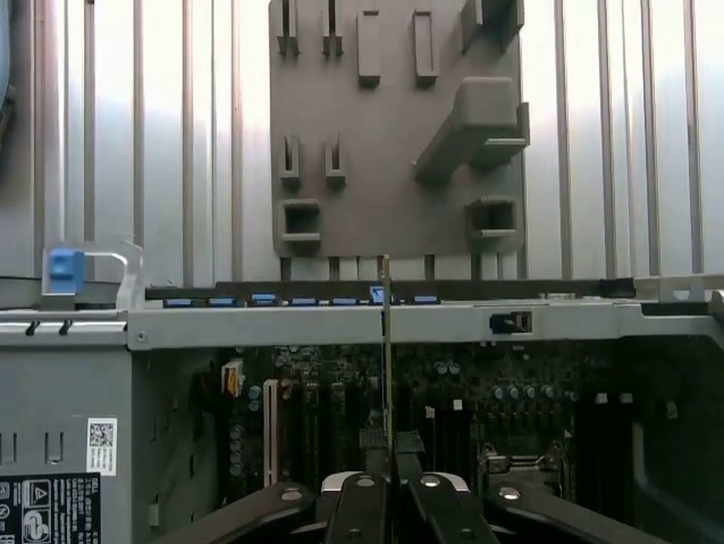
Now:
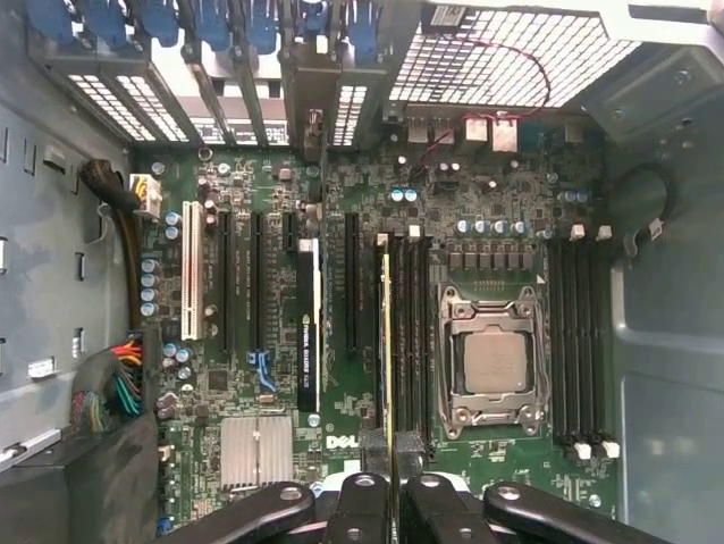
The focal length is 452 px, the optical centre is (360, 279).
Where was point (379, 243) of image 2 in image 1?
[428, 416]
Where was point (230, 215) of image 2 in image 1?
[302, 389]
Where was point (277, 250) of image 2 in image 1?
[340, 414]
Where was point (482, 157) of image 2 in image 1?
hidden
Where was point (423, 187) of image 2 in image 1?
[465, 355]
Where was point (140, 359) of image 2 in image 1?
hidden
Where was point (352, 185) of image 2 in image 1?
[403, 357]
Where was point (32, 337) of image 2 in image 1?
out of view
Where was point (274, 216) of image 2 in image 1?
[337, 385]
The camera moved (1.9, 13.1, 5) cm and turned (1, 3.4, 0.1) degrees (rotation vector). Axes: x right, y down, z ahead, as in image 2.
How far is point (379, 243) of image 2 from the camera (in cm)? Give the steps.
Same point in image 1: (428, 416)
Lens distortion: small
Corrected for the turn = (428, 416) rotated by (-1, -3.4, -0.1) degrees = (401, 424)
Disparity in y = 424 - 243 = 181 px
Pixels from centre = 424 - 279 = 145 px
Depth = (focal length * move down - pixels from centre * move ahead) / disparity = (452 * 13.1 - 145 * 5) / 181 = (5921.2 - 725) / 181 = 5196.2 / 181 = 28.7 cm
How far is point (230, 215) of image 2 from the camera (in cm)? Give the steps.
Same point in image 1: (302, 389)
Lens distortion: small
Corrected for the turn = (302, 389) rotated by (-1, -3.4, -0.1) degrees = (274, 399)
Disparity in y = 399 - 215 = 184 px
Pixels from centre = 399 - 279 = 120 px
Depth = (focal length * move down - pixels from centre * move ahead) / disparity = (452 * 13.1 - 120 * 5) / 184 = (5921.2 - 600) / 184 = 5321.2 / 184 = 28.9 cm
